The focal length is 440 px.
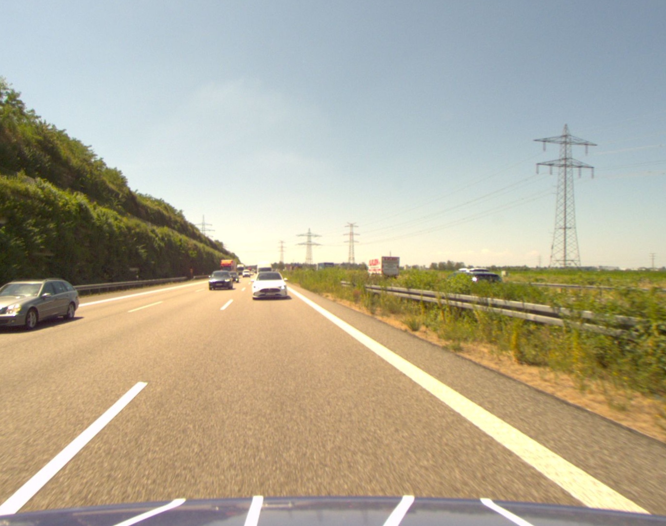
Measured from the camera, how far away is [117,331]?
11.7 meters

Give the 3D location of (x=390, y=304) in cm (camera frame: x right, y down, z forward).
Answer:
(176, 139, 1548)

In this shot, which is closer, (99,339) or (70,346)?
(70,346)

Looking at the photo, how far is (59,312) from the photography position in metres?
13.1

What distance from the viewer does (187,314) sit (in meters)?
16.2

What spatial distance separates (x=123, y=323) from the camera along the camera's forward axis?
13.7 metres

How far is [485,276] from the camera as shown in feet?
120

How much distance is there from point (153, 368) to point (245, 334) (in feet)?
12.8

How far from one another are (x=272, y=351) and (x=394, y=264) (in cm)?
5481

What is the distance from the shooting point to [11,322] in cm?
1081

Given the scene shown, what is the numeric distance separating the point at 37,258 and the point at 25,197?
15.2 ft

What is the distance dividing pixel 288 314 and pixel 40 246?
78.0 feet

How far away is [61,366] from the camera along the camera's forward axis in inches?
285

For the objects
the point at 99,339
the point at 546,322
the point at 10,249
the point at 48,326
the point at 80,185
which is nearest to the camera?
the point at 546,322

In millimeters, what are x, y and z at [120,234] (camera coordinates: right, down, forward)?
(-24197, -3181, 46903)

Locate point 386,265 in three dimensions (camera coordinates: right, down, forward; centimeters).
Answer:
(655, 34, 6274)

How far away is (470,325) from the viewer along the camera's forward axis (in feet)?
37.0

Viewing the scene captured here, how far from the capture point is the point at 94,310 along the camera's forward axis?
1868 centimetres

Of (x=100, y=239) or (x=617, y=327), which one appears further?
(x=100, y=239)

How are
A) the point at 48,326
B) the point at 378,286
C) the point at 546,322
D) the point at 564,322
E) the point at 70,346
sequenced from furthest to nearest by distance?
the point at 378,286, the point at 48,326, the point at 70,346, the point at 546,322, the point at 564,322

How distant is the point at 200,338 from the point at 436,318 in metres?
6.71

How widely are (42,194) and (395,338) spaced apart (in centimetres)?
3171

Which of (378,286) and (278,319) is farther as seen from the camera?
(378,286)
